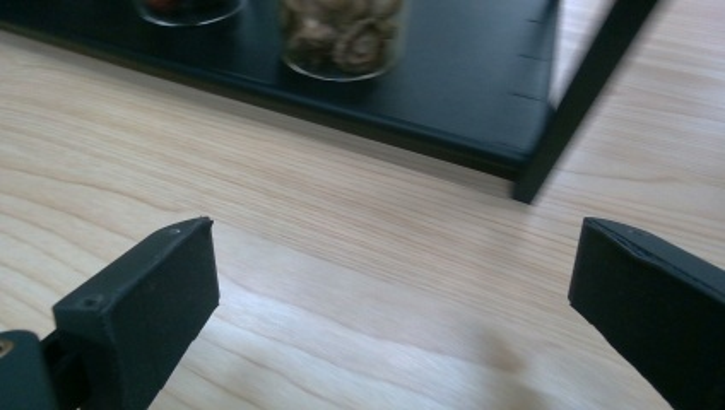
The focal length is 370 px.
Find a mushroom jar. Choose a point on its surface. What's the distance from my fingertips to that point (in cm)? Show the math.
Where the fingertips would meet: pixel (390, 233), depth ~ 11.2 cm
Mushroom jar: pixel (341, 33), depth ~ 16.5 cm
Ahead = object depth - fingertip depth = 16.5 - 11.2 = 5.3 cm
Right of the fingertips ~ -1.8 cm
Down from the fingertips ~ -8.5 cm
Distance = sqrt(ahead**2 + right**2 + down**2) = sqrt(5.3**2 + (-1.8)**2 + (-8.5)**2) = 10.2 cm
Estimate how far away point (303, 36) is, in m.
0.170
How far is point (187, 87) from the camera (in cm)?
18.6
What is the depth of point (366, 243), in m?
0.133
